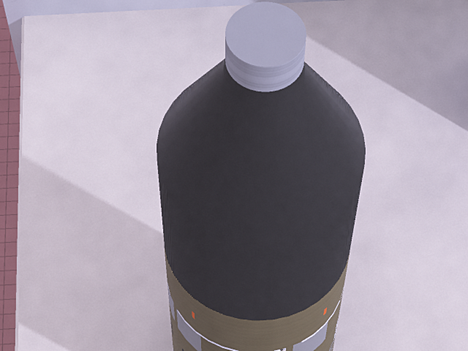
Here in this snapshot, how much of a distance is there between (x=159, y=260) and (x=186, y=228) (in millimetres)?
240

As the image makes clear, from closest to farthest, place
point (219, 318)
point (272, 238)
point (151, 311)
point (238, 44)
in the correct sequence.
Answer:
point (238, 44)
point (272, 238)
point (219, 318)
point (151, 311)

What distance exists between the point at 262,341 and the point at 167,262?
2.28 inches

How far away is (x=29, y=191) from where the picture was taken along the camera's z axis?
80.9 cm

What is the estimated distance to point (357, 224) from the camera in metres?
0.798

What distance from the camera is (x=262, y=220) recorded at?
52.4 centimetres

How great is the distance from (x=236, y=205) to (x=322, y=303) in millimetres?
106

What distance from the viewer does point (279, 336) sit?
61.3cm

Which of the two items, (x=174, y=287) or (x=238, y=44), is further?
(x=174, y=287)

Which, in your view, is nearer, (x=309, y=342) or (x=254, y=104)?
(x=254, y=104)

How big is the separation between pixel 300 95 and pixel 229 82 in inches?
1.11

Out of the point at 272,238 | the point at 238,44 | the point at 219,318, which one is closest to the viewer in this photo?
the point at 238,44

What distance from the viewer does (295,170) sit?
51.5cm

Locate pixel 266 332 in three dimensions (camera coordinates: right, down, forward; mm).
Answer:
(15, 73, 606)

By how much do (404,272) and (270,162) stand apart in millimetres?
292

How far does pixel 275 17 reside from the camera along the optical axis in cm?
48.8

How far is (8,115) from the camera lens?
1900 mm

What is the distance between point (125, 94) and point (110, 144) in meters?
0.039

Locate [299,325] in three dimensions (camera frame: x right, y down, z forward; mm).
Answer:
(30, 70, 610)

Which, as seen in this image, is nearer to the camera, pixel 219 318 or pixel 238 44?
pixel 238 44

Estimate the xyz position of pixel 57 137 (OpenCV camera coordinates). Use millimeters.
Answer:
(-112, -24, 829)

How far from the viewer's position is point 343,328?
2.500ft

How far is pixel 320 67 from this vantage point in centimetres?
85.8
